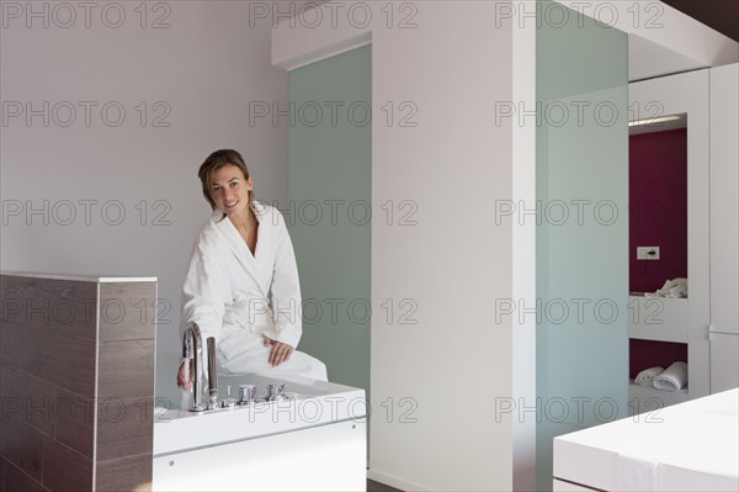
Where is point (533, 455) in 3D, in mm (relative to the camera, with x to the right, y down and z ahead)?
(677, 863, 2814)

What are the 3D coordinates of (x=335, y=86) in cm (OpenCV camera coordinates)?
(-18, -86, 371)

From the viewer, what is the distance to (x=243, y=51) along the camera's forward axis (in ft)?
13.8

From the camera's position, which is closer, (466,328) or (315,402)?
(315,402)

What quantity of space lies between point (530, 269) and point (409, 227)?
0.64 m

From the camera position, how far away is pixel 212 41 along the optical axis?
405 centimetres

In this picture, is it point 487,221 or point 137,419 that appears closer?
point 137,419

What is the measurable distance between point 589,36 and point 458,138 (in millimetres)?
826

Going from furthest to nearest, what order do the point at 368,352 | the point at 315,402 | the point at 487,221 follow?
the point at 368,352 > the point at 487,221 > the point at 315,402

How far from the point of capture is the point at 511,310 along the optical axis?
9.04 ft

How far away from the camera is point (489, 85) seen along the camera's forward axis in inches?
113

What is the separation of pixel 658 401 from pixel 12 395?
3.52 metres

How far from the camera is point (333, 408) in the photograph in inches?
81.7

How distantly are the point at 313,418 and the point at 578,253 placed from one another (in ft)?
5.21

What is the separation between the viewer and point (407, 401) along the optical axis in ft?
10.4

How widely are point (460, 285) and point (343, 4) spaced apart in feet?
5.32

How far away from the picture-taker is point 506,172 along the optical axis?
2.78 meters

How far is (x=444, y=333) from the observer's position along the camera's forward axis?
3.03 metres

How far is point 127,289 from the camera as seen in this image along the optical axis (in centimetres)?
162

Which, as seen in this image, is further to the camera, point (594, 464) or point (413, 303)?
point (413, 303)

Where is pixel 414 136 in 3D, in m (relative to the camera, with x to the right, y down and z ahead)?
(0.21, -0.51, 3.20)

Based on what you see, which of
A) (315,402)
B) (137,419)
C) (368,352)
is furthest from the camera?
(368,352)

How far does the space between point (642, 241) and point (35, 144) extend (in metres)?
3.64
